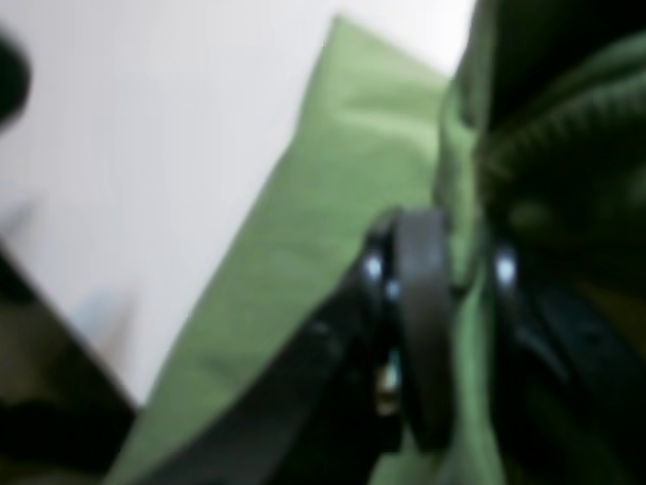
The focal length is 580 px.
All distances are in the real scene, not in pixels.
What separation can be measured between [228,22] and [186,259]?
3.80 inches

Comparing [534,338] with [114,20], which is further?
[114,20]

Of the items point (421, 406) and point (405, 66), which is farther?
point (405, 66)

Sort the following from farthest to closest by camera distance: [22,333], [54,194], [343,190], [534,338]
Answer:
[22,333] > [54,194] > [343,190] > [534,338]

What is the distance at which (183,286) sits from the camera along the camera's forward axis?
221 mm

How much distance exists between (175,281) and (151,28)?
108 mm

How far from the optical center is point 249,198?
222 mm

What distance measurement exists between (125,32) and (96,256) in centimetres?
9.4

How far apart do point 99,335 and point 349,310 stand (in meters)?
0.160

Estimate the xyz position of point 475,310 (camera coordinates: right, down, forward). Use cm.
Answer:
(2.6, 1.1, 9.5)

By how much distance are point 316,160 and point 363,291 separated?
0.387 ft

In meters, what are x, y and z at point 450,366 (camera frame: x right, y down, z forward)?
(0.020, 0.020, 0.091)

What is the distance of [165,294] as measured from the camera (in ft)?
0.730

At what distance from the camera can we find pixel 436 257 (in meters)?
0.092

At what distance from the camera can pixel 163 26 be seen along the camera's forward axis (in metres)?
0.260

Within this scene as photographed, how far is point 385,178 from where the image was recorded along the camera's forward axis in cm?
19.2

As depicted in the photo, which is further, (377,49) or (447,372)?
(377,49)

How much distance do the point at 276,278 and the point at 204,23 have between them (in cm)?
11.3

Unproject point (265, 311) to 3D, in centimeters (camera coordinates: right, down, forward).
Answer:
(-1.8, 2.4, 20.6)

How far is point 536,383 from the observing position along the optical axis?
78mm

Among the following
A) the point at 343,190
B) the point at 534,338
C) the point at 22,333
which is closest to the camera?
the point at 534,338

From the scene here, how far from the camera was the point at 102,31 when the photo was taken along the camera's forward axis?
10.60 inches

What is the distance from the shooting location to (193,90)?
24.5cm
